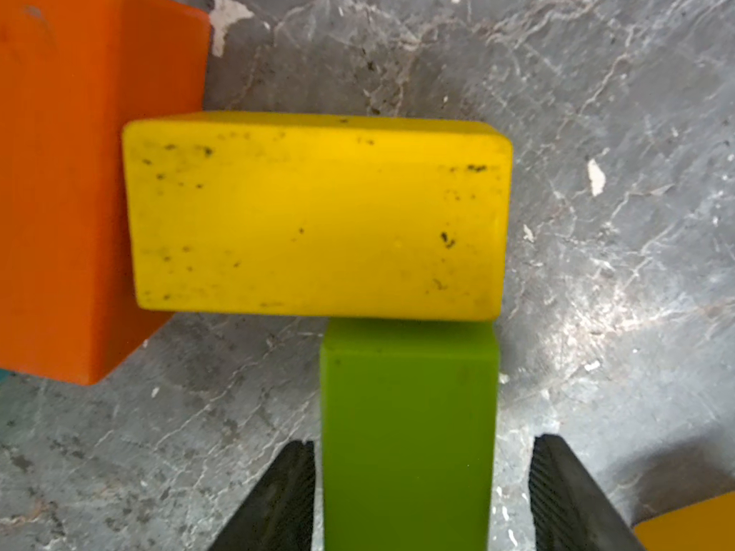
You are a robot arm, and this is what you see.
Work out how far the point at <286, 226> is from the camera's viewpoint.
7 centimetres.
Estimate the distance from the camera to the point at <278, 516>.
8 centimetres.
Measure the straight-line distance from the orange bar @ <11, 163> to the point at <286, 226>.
4 centimetres.
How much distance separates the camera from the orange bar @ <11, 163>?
7 centimetres.
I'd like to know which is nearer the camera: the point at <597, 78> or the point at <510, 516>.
The point at <597, 78>.
